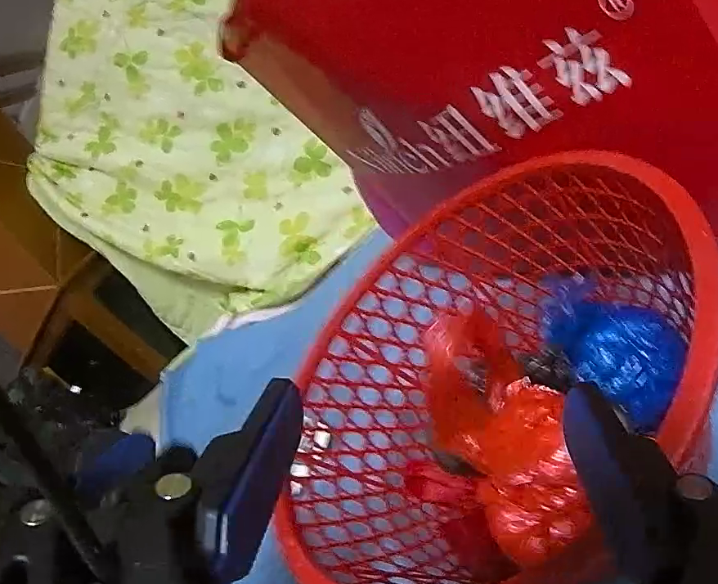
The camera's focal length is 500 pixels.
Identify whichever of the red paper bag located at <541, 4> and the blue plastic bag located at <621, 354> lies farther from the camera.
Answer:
blue plastic bag
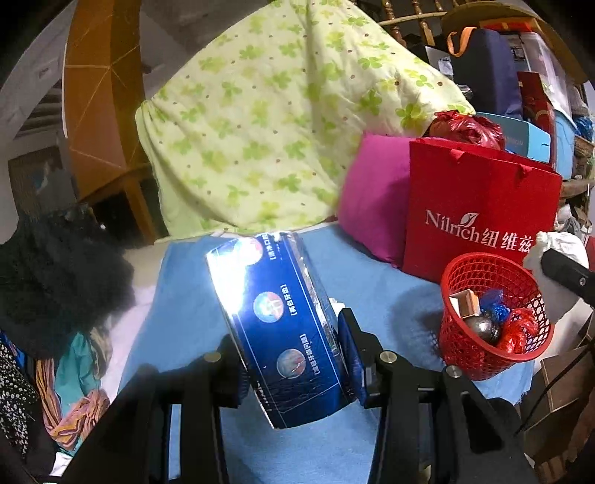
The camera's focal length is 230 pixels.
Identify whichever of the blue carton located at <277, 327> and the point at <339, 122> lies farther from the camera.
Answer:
point at <339, 122>
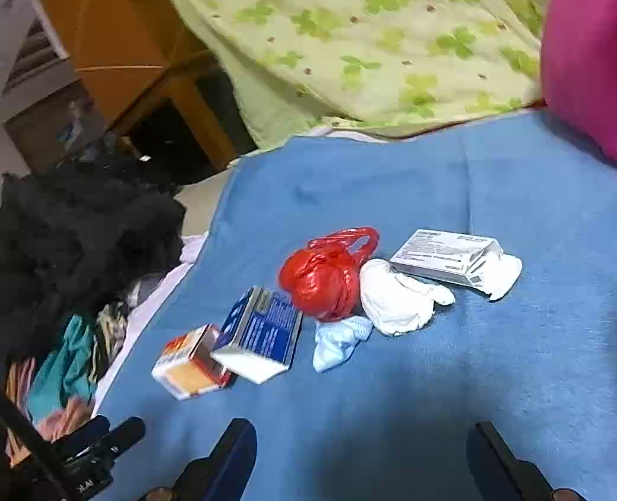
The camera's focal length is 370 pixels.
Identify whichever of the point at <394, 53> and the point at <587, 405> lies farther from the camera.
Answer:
point at <394, 53>
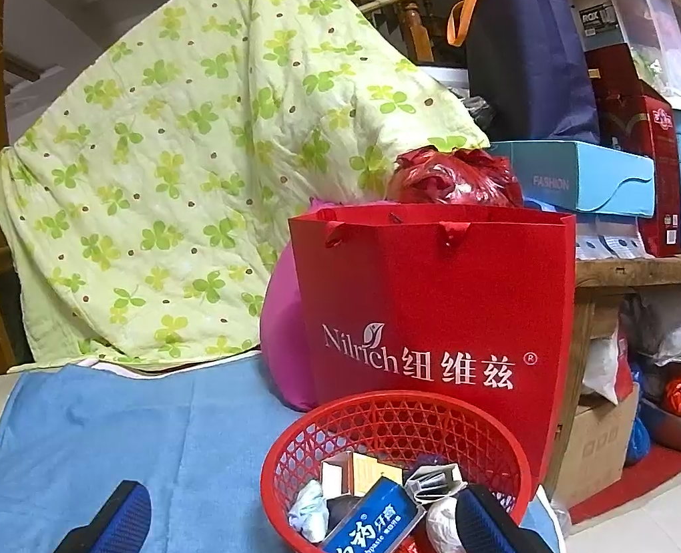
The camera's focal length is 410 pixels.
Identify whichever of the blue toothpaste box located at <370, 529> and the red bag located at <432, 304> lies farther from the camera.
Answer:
red bag
